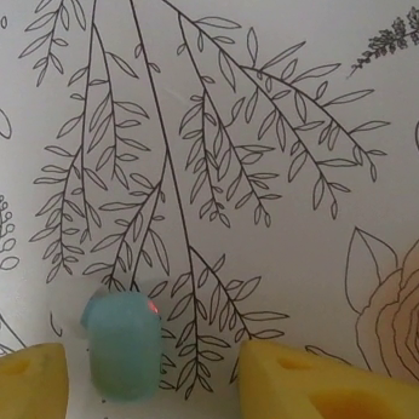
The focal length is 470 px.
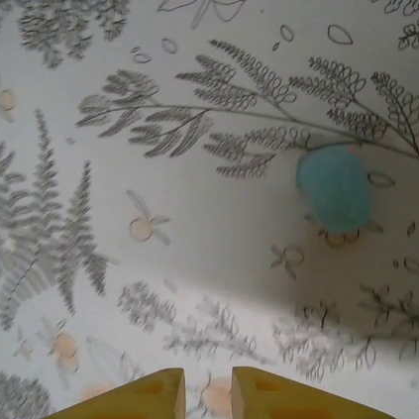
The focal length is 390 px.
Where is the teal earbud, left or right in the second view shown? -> right
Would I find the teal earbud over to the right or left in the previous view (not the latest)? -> left
